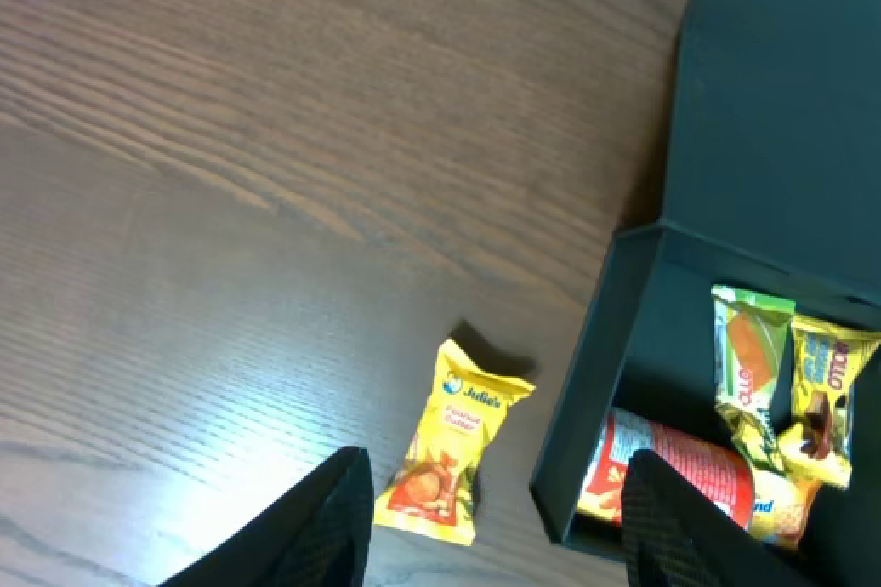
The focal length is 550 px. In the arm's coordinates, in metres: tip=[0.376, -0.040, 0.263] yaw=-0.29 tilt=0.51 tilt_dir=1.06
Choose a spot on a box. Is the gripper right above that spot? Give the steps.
Box: pixel (805, 213)
Where the gripper would land: (441, 349)
Error right in the picture: about 0.209 m
Error up in the picture: about 0.084 m
Picture right, in the arm's axes = (cos(yaw), sin(yaw)) = (cos(-0.29), sin(-0.29)) = (0.958, -0.286)
Picture up, in the arm's axes = (-sin(yaw), cos(yaw)) = (0.286, 0.958)
Move = error right * picture right + error up * picture up = 0.209 * (0.958, -0.286) + 0.084 * (0.286, 0.958) = (0.224, 0.021) m
New position = tip + move = (0.376, -0.040) + (0.224, 0.021) = (0.600, -0.019) m
Distance to move = sqrt(0.224^2 + 0.021^2) = 0.225 m
Lined up (within 0.02 m)? 0.225 >= 0.02, so no
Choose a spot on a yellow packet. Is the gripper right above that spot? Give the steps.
Yellow packet: pixel (424, 504)
Where the gripper would land: (441, 349)
Error right in the picture: about -0.009 m
Error up in the picture: about -0.093 m
Picture right, in the arm's axes = (cos(yaw), sin(yaw)) = (cos(-0.29), sin(-0.29)) = (0.958, -0.286)
Picture up, in the arm's axes = (-sin(yaw), cos(yaw)) = (0.286, 0.958)
Move = error right * picture right + error up * picture up = -0.009 * (0.958, -0.286) + (-0.093) * (0.286, 0.958) = (-0.035, -0.087) m
New position = tip + move = (0.376, -0.040) + (-0.035, -0.087) = (0.341, -0.127) m
Distance to move = sqrt((-0.035)^2 + (-0.087)^2) = 0.094 m
Lined up (within 0.02 m)? 0.094 >= 0.02, so no
